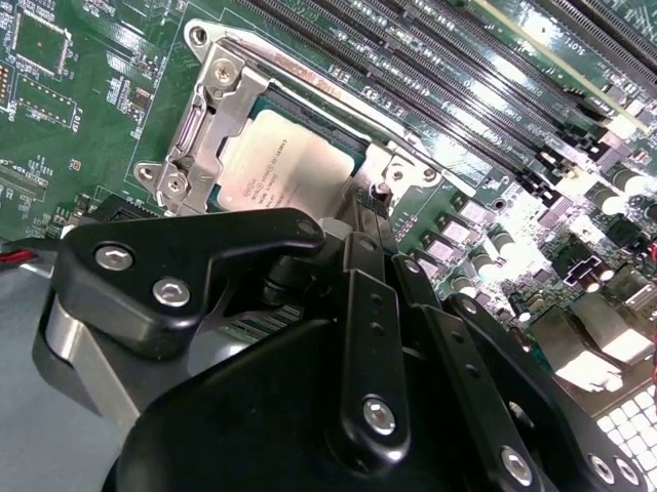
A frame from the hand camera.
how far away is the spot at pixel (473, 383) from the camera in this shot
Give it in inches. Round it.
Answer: ~3 in
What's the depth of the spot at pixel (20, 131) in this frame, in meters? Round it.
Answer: ~0.15 m
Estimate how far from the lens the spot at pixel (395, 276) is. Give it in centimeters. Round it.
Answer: ~12 cm
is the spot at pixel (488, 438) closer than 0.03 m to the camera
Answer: no
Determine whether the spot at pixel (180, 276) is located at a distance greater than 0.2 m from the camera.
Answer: no
